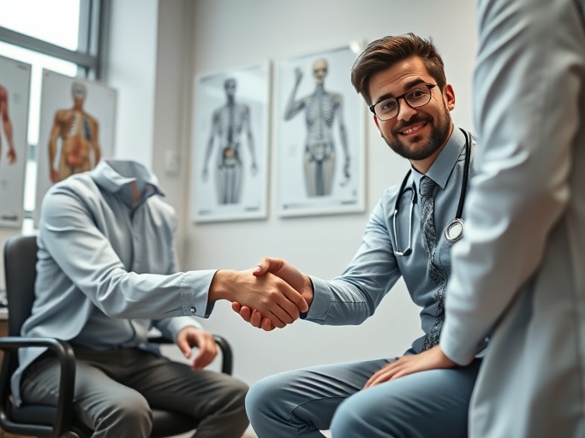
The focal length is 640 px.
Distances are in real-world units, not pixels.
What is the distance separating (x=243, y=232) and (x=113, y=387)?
192cm

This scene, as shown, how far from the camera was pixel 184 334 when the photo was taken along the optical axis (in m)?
2.32

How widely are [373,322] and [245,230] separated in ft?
3.21

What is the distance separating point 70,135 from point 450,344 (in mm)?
3230

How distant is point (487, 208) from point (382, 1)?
274 cm

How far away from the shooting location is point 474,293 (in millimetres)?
928

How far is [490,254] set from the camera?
2.94 ft

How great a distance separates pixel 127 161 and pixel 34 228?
4.84ft

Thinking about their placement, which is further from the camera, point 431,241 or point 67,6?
point 67,6

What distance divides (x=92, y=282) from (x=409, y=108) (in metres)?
1.10

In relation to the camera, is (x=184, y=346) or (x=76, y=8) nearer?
(x=184, y=346)

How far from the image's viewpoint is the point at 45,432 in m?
1.89

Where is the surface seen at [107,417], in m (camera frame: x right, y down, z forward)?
(-0.51, 0.55, 1.80)

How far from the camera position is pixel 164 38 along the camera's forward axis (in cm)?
398

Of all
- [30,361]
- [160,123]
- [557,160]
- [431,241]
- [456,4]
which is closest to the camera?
[557,160]

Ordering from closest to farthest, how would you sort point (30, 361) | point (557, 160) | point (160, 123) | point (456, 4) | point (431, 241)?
point (557, 160), point (431, 241), point (30, 361), point (456, 4), point (160, 123)

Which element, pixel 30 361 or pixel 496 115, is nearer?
pixel 496 115

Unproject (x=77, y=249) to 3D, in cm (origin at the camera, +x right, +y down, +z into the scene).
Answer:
(-70, 10, 212)

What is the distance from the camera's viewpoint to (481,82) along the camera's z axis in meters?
0.96

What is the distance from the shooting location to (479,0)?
1.01 m

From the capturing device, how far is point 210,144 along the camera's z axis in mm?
3959

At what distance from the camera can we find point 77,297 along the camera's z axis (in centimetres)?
221

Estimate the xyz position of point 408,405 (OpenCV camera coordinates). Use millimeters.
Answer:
(239, 384, 1312)
